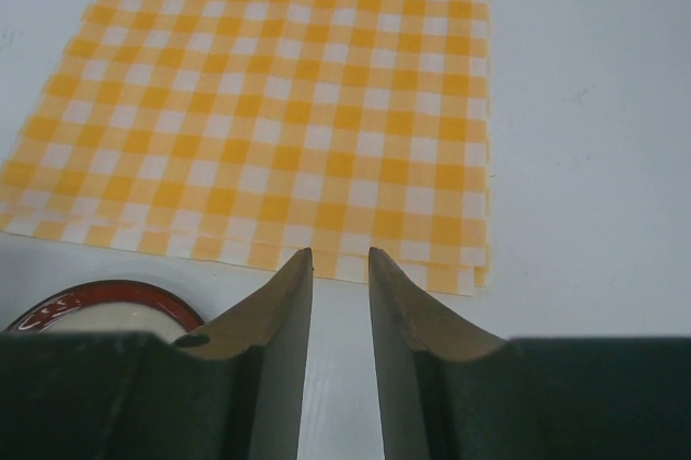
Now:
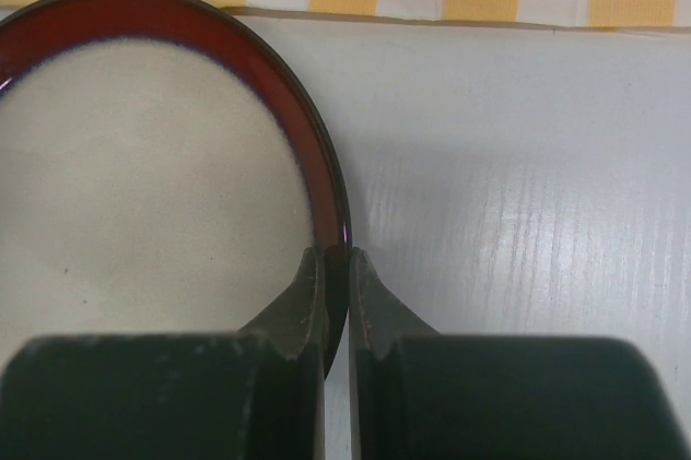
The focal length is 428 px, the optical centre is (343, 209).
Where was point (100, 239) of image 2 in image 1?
hidden
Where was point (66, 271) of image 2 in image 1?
hidden
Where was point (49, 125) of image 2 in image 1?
[103, 310]
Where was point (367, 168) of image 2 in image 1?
hidden
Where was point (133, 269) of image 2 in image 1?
hidden
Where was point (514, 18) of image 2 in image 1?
[334, 277]
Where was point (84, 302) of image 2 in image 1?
hidden
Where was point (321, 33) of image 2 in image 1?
[251, 275]
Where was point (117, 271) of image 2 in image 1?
hidden
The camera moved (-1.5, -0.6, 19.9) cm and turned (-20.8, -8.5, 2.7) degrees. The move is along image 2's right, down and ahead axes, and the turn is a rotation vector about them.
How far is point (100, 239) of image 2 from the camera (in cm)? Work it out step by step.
Same point in image 1: hidden, so can't triangulate
Estimated depth: about 17.5 cm
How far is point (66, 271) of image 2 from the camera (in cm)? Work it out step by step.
Same point in image 1: hidden, so can't triangulate
Estimated depth: about 17.8 cm
